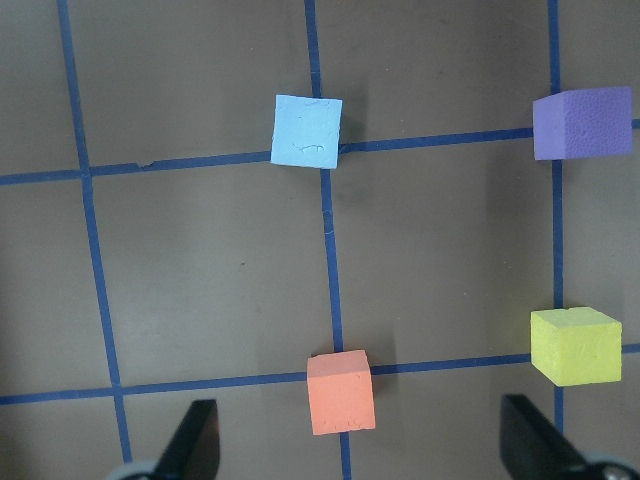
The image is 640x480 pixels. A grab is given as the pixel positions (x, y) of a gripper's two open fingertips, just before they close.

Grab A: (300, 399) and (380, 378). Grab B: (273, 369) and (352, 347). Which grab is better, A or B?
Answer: A

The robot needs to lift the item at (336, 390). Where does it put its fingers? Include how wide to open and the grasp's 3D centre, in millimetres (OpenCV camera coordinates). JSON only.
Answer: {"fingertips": [[300, 393], [380, 384]], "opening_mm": 81, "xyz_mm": [19, 150, 469]}

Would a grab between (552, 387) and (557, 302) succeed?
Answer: Yes

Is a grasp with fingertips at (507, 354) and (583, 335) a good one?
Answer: No

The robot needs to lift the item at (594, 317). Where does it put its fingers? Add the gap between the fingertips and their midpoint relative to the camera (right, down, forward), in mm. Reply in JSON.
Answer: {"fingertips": [[540, 376], [605, 311]], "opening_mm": 90, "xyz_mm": [250, 104, 462]}

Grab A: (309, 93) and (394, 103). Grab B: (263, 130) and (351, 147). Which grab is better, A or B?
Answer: B

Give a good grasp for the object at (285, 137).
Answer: [[265, 131], [349, 139]]

